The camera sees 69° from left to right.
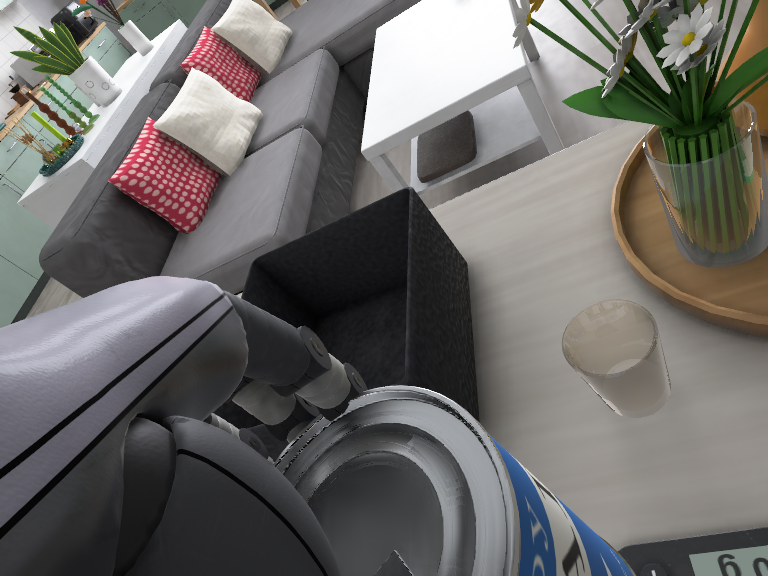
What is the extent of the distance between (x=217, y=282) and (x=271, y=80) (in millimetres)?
1354

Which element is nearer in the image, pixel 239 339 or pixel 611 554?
pixel 239 339

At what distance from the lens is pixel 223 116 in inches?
92.24

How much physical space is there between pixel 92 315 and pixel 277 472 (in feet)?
0.120

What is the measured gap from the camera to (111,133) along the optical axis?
252.2cm

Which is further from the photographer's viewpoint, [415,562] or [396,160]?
[396,160]

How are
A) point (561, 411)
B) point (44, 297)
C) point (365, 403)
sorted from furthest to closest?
1. point (44, 297)
2. point (561, 411)
3. point (365, 403)

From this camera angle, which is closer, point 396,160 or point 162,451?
point 162,451

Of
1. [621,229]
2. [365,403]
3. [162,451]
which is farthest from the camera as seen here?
[621,229]

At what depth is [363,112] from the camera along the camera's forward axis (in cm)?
302.9

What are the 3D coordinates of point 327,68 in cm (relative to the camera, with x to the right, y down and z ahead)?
(-26.5, -103.1, 261.9)

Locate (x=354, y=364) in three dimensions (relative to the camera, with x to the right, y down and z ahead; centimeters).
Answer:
(-3.7, 9.5, 69.5)

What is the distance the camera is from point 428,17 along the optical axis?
2.112 meters

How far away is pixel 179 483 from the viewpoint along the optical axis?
0.230ft

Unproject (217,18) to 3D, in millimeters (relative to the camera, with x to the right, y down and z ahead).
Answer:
(-930, -1505, 3114)

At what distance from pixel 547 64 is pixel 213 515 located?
2532 mm

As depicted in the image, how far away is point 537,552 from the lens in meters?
0.135

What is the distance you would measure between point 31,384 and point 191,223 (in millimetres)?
2226

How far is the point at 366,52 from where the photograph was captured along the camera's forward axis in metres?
2.778

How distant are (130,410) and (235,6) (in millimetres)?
3291

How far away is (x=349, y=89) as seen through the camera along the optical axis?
2828mm

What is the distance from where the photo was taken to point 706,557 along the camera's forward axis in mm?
371

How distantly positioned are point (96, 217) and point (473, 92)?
53.52 inches
